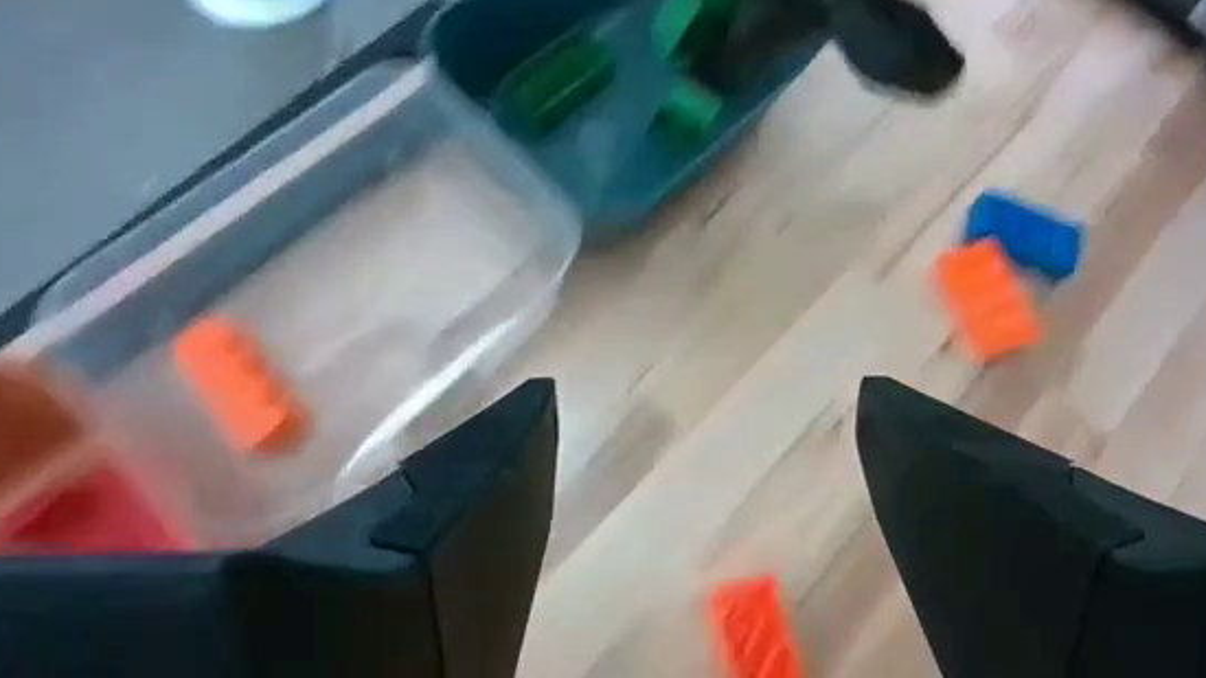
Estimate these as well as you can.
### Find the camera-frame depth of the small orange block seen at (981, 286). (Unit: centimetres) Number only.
41

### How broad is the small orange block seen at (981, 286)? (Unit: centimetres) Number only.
4

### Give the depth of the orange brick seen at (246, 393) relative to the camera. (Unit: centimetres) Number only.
33

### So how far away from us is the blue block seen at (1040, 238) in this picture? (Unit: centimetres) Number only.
43

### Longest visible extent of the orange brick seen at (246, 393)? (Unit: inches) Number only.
3

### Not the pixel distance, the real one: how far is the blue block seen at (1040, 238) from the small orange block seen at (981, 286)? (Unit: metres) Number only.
0.06

